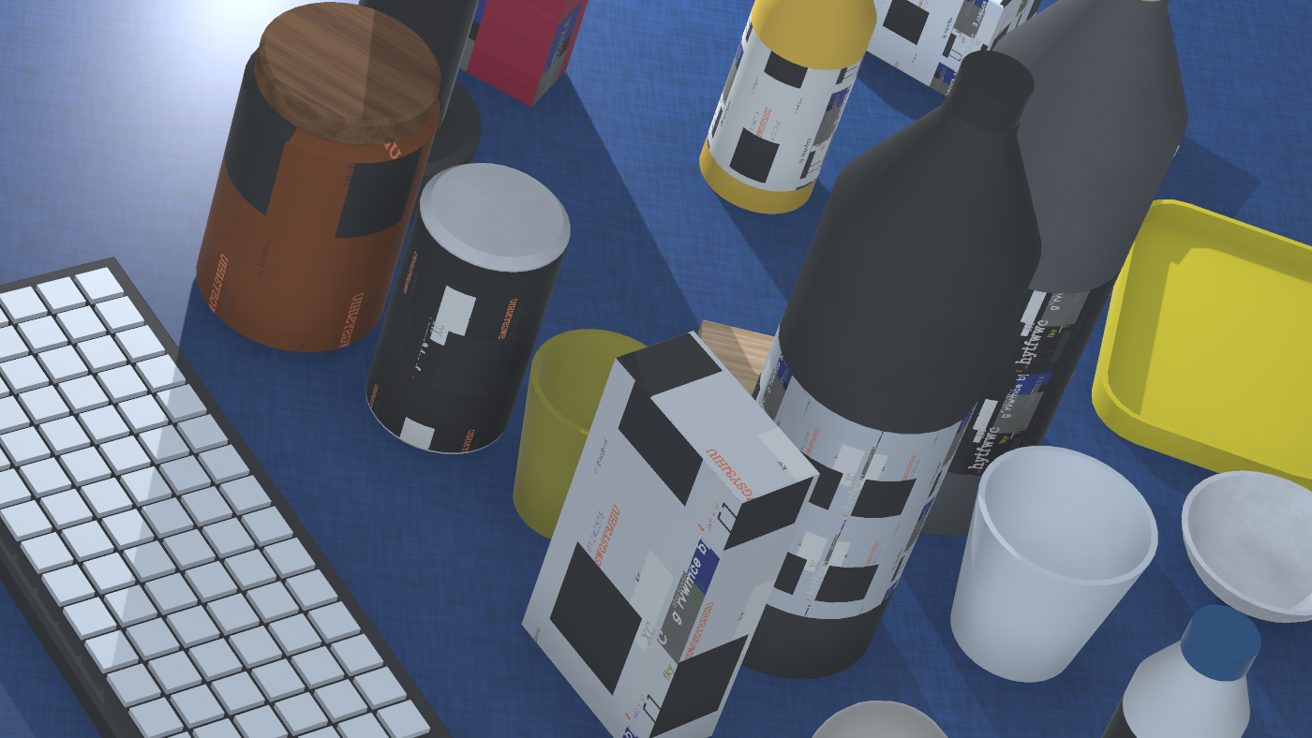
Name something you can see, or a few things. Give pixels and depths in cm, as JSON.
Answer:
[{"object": "bowl", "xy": [1253, 543], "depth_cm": 188.4}, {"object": "cup", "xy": [1058, 536], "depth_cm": 180.5}]

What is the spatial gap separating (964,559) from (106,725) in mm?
389

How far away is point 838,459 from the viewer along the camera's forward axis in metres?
1.662

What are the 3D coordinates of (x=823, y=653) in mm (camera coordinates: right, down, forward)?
(72, 122, 1745)

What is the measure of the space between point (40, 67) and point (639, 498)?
435mm

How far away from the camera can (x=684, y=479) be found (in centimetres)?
161.0

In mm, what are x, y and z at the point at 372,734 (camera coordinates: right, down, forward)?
(-115, 148, 1648)

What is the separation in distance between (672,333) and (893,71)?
254mm

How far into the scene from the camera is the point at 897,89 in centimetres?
206.2

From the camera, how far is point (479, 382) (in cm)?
176.1

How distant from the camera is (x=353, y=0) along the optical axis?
6.566ft

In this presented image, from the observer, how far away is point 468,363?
5.745ft

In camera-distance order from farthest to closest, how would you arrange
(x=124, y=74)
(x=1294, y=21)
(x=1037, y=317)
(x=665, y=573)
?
(x=1294, y=21) → (x=124, y=74) → (x=1037, y=317) → (x=665, y=573)

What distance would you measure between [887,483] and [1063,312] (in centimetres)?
13.2

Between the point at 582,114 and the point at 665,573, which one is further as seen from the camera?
the point at 582,114

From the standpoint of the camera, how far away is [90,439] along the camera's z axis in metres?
1.727

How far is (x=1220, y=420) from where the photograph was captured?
1940 mm

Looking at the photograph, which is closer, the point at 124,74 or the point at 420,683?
the point at 420,683
